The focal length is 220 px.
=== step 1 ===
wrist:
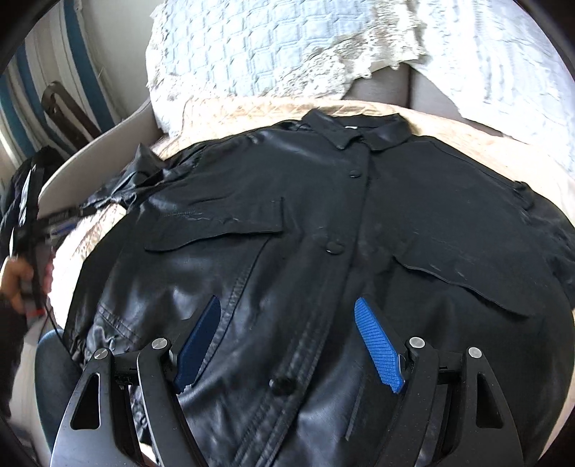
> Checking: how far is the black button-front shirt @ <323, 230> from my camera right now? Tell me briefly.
I'd say 8.7 in.
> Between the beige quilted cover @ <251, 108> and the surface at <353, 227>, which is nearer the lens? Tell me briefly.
The surface at <353, 227>, I think.
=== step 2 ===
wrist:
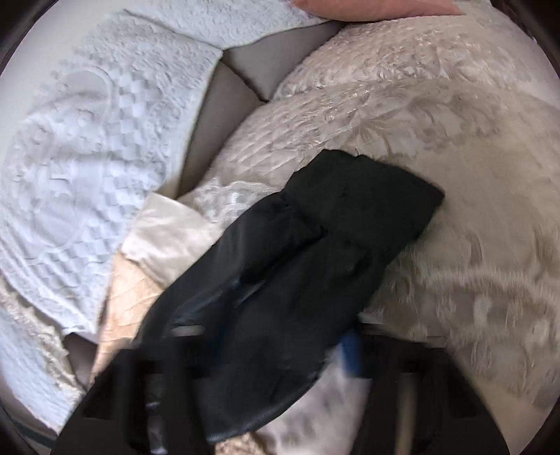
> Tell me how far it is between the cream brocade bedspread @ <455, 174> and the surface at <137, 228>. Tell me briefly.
I'd say 15.2 in.
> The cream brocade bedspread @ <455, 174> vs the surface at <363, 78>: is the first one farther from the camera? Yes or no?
no
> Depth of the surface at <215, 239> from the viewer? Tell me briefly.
Estimated at 9.2 in.
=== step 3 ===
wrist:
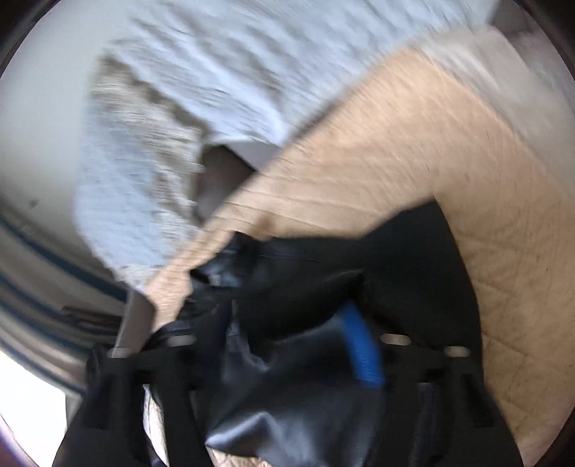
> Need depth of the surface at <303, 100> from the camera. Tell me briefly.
Roughly 9.5 in from the viewpoint.
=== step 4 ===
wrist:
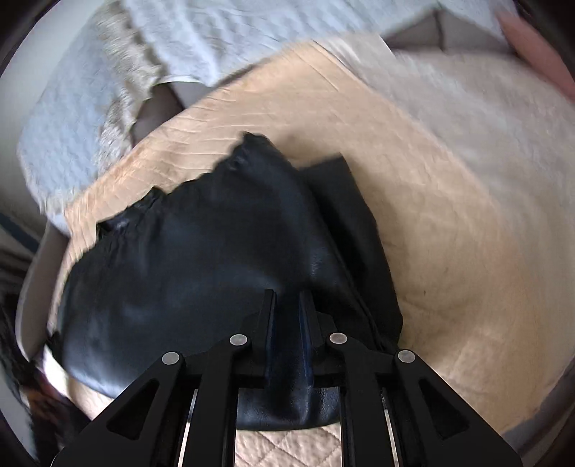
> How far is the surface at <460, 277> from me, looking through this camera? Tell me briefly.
I'd estimate 3.9 in.
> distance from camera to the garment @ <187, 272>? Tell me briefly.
Close to 6.8 in.
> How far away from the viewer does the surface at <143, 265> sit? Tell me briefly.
The depth is 8.2 in.
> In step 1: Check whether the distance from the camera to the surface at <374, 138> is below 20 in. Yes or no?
yes
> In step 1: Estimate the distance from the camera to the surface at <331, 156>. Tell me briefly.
Depth: 11.8 in.
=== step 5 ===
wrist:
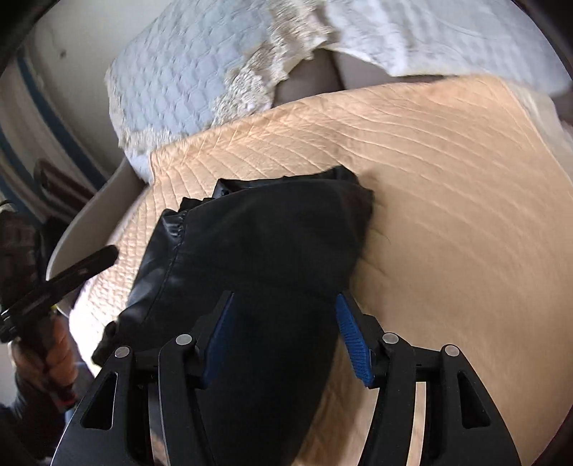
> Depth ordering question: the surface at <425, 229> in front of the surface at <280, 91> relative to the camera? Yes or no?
yes
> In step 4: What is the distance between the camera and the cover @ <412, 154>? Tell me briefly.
The depth is 6.2 in.
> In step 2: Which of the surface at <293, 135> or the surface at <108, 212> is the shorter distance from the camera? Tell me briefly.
Closer: the surface at <293, 135>
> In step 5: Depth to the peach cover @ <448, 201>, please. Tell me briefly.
Approximately 6.8 in.
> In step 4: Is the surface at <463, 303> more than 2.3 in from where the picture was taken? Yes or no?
yes
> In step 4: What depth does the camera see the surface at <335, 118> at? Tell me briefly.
The surface at <335, 118> sits about 8.8 in away.
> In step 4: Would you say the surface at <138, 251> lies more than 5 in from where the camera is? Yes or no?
yes
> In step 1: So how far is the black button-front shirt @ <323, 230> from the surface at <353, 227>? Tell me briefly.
Straight line: 1.2 in.
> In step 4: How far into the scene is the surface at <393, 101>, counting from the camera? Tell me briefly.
Somewhere near 8.0 in.
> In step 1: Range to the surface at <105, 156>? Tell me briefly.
That's 17.6 in.
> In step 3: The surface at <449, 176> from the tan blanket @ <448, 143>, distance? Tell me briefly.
approx 1.3 in
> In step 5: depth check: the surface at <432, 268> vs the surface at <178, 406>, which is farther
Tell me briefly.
The farther one is the surface at <432, 268>.
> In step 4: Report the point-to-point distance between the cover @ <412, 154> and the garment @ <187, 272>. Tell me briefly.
It comes to 8.5 in.
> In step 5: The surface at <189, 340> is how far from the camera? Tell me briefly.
It's roughly 2.9 in from the lens.
